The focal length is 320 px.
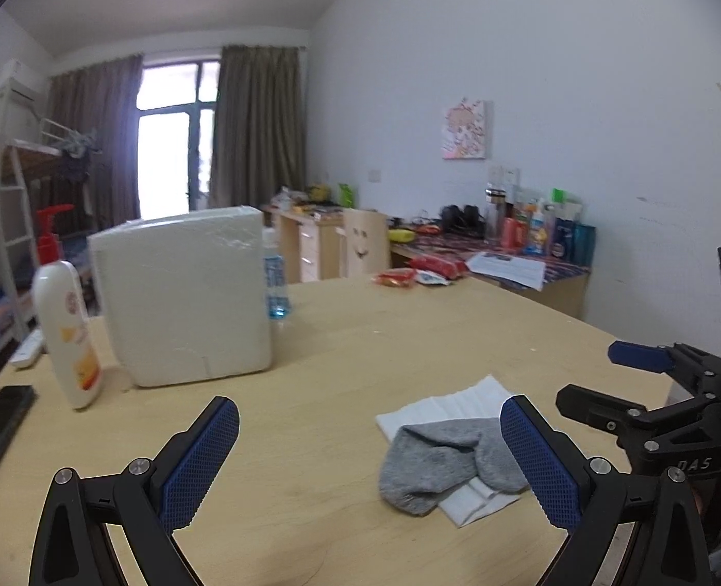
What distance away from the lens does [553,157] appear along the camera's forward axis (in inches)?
38.63

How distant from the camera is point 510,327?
436 mm

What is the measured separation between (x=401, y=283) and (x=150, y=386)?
453mm

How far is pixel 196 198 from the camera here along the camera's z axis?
3.205 meters

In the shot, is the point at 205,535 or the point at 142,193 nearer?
the point at 205,535

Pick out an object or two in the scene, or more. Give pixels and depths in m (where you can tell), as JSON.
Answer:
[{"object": "white foam box", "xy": [184, 298], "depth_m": 0.259}, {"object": "grey sock", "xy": [445, 461], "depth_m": 0.185}, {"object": "lotion pump bottle", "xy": [65, 328]}, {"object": "folded white cloth", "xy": [461, 403], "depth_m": 0.266}, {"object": "round wooden table", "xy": [366, 338], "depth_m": 0.397}]

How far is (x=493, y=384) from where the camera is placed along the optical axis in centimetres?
28.1

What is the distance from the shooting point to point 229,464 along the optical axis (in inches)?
7.67

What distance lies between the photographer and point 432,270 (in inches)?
26.42

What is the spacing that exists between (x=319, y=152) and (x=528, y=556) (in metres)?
3.434

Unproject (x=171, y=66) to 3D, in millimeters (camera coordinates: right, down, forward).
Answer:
(-2242, -2698, 2519)

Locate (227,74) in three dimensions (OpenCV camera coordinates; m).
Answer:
(-1.528, -2.508, 2.761)

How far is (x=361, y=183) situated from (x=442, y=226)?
1225 millimetres

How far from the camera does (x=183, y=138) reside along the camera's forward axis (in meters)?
2.923

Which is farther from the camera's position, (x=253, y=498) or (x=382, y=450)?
(x=382, y=450)

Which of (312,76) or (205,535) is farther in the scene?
(312,76)

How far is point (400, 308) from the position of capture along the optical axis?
0.495 m

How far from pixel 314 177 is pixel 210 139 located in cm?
135.0
